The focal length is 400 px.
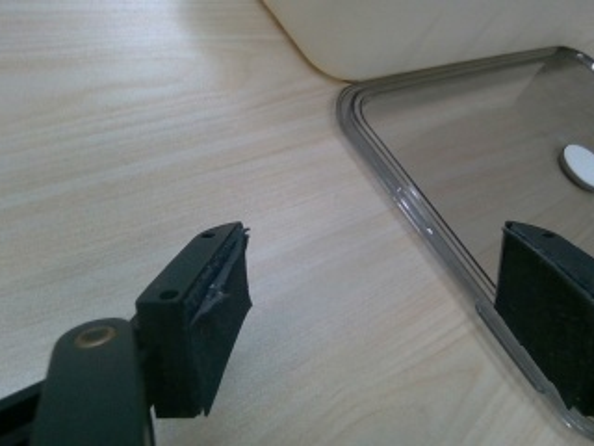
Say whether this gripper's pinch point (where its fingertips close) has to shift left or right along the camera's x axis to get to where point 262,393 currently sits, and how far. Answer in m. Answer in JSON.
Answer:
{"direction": "left", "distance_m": 0.031}

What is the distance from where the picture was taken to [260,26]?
23.0 centimetres

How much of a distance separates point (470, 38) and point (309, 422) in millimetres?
237

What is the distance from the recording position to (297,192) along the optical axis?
0.177m

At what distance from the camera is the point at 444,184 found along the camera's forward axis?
0.673 feet

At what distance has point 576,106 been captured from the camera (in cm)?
29.6

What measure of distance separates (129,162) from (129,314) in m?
0.061

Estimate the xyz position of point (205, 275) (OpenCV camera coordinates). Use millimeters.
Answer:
(-17, 10, 77)

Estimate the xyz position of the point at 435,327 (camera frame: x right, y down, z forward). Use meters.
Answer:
(0.057, 0.043, 0.160)

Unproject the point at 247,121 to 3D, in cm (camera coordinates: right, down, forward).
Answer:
(-2.2, -4.7, 19.0)

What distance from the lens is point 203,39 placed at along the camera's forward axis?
0.211 m

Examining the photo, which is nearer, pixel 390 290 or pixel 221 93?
pixel 390 290

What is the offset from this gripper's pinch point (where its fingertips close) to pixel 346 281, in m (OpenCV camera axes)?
(0.000, 0.016, 0.049)

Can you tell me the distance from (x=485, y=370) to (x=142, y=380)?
0.143 metres

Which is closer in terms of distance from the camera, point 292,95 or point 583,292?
point 583,292

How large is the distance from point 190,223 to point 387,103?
134 millimetres

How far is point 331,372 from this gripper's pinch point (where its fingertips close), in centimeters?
5.4

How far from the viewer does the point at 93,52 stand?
0.187 metres

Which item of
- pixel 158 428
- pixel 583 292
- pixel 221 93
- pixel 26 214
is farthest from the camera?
pixel 221 93

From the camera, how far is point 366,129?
209 millimetres

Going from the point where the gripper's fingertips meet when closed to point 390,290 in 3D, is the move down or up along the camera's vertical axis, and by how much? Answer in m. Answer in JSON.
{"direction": "down", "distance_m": 0.020}

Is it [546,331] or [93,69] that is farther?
[93,69]

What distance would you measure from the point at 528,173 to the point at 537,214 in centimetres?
3.1

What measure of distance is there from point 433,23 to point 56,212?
0.644 feet

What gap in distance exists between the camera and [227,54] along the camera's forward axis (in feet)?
0.689

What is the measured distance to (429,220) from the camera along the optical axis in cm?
19.0

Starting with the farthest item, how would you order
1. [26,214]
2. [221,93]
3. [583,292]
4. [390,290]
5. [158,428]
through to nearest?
[221,93], [390,290], [26,214], [158,428], [583,292]
